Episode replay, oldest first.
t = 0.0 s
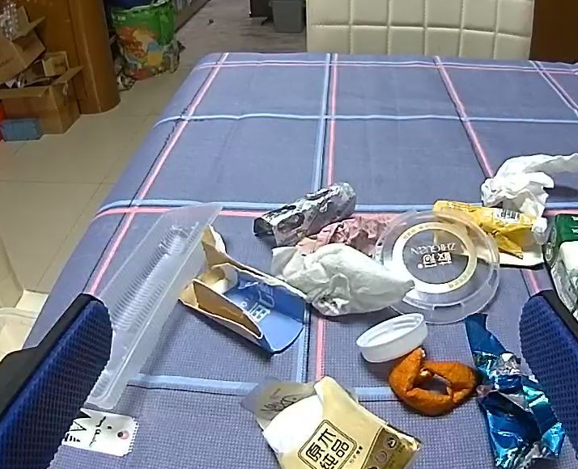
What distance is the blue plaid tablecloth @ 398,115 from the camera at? Looks like 520 millimeters.
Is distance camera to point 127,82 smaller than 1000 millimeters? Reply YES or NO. NO
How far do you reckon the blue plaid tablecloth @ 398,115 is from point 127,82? They're about 2364 millimeters apart.
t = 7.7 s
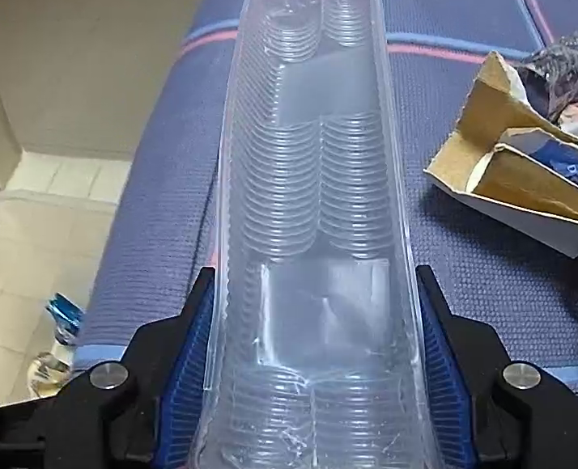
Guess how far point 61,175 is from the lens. Maybe 565 millimeters.
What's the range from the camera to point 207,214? 172 millimeters, roughly.
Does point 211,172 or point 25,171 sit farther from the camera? Probably point 25,171.
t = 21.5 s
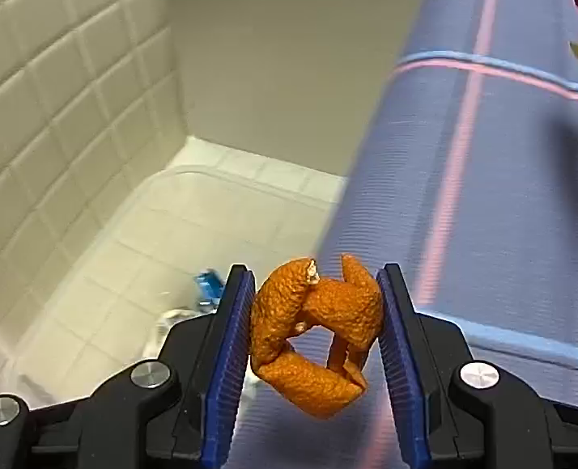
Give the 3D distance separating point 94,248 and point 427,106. About 450 millimeters apart.
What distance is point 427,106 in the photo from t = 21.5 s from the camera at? I'd estimate 243 millimeters.
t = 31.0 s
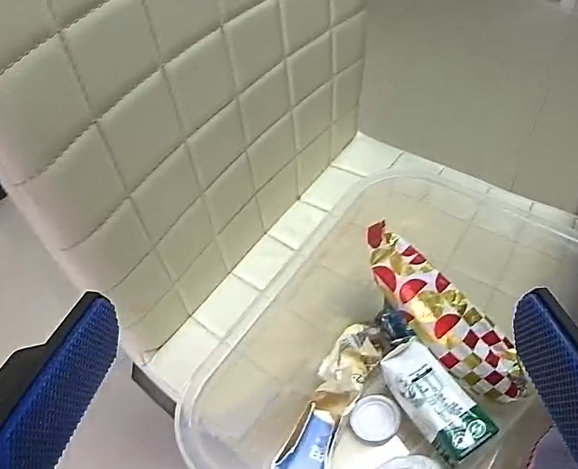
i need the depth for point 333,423 About 381 millimeters.
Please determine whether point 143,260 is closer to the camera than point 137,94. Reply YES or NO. NO
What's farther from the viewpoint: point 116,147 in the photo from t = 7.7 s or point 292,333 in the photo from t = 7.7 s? Farther: point 116,147 in the photo from t = 7.7 s
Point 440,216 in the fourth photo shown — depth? The depth is 406 millimeters.
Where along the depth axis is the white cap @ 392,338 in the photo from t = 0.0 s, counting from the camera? 260 millimeters from the camera.
